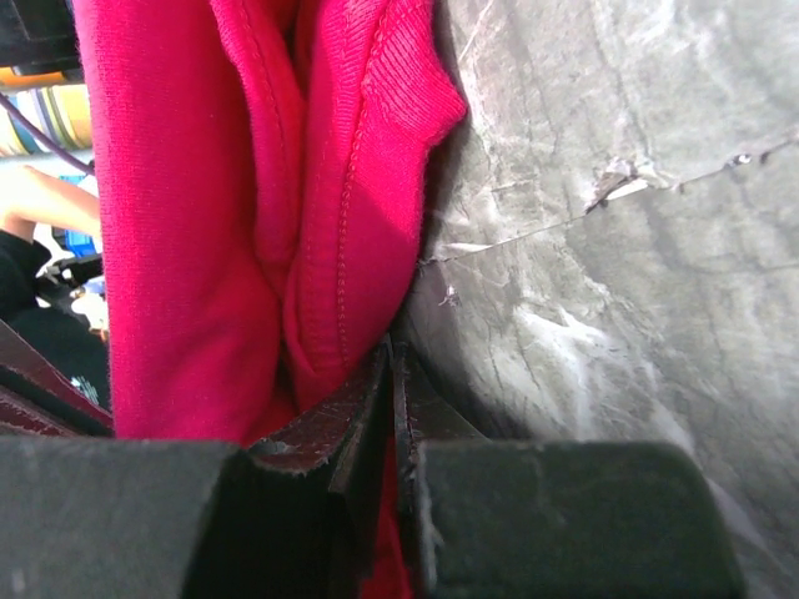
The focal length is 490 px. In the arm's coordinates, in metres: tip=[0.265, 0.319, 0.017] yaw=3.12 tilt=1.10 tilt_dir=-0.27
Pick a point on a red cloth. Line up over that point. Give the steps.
Red cloth: pixel (262, 199)
Where the gripper would land: (391, 357)
Gap right in the image: about -0.002 m
Gap up in the image: about 0.058 m
Image right, in the arm's axes = (cos(yaw), sin(yaw)) = (cos(3.12), sin(3.12)) = (-1.000, 0.022)
Image up, in the arm's axes = (-sin(yaw), cos(yaw)) = (-0.022, -1.000)
Move = gap right * image right + gap up * image up = -0.002 * (-1.000, 0.022) + 0.058 * (-0.022, -1.000) = (0.001, -0.058) m
Goal = tip + move = (0.265, 0.319) + (0.001, -0.058) = (0.266, 0.261) m
Length of the move = sqrt(0.001^2 + (-0.058)^2) = 0.058 m
Already lined up (within 0.02 m)? 0.058 >= 0.02, so no
